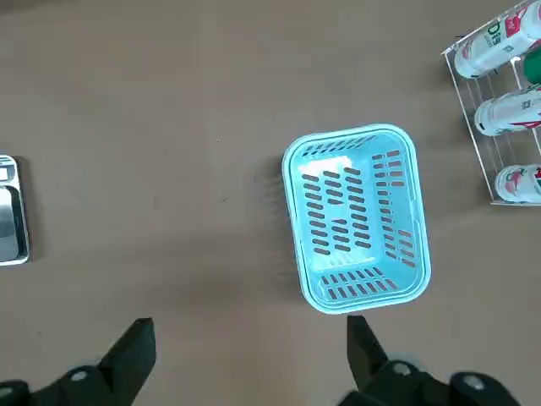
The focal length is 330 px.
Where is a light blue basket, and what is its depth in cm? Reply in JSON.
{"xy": [352, 179], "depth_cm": 63.4}
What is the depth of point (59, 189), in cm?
62.5
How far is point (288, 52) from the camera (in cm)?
62.2
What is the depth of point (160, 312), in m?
0.645
